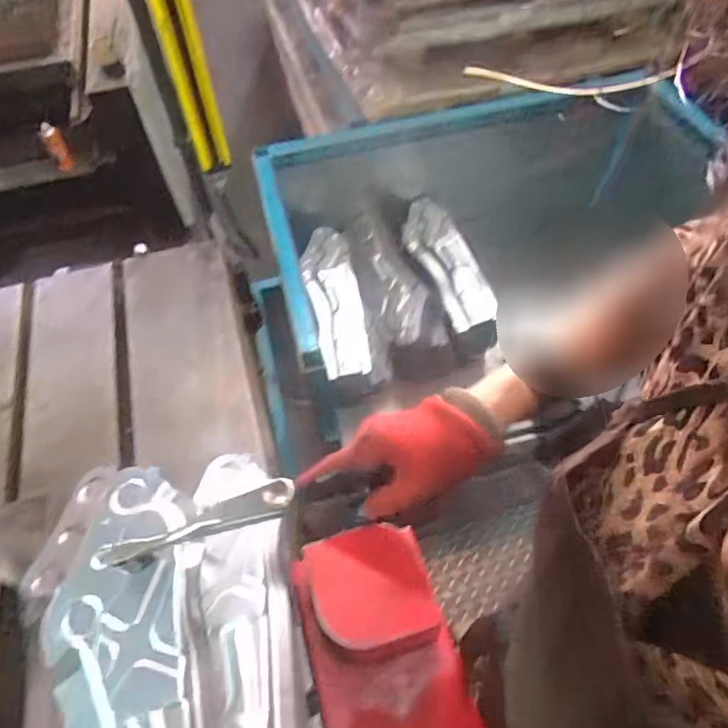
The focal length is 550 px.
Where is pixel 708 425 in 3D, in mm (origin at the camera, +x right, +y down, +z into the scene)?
(157, 28, 252)

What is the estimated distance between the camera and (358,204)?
4.650 feet

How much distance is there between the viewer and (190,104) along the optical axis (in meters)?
0.849

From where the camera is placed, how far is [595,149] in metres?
1.371

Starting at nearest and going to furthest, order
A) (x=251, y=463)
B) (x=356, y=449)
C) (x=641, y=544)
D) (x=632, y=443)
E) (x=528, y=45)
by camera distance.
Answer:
(x=641, y=544)
(x=632, y=443)
(x=356, y=449)
(x=251, y=463)
(x=528, y=45)

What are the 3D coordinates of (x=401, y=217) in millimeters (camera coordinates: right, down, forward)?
(101, -392, 1472)

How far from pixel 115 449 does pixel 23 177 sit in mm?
2012

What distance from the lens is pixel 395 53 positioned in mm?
1948

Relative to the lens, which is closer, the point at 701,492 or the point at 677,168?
the point at 701,492

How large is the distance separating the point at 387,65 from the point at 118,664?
6.714ft

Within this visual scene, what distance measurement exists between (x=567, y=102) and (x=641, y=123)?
19.7cm

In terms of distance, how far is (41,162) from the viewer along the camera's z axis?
2198 mm

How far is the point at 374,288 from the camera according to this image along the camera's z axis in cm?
128.6

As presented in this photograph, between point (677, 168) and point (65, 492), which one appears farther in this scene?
point (677, 168)

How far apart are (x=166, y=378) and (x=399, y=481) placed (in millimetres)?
539

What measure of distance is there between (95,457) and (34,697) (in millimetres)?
349

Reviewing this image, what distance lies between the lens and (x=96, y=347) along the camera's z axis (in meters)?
0.849

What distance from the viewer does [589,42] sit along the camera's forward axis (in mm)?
2082

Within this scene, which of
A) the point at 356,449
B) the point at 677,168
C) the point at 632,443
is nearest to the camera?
the point at 632,443

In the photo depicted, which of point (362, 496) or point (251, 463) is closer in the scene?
point (362, 496)

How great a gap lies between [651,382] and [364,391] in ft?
3.179

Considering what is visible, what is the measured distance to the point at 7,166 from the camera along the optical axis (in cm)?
219.2

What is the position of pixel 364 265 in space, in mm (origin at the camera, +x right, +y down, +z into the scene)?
(2, -231, 1286)
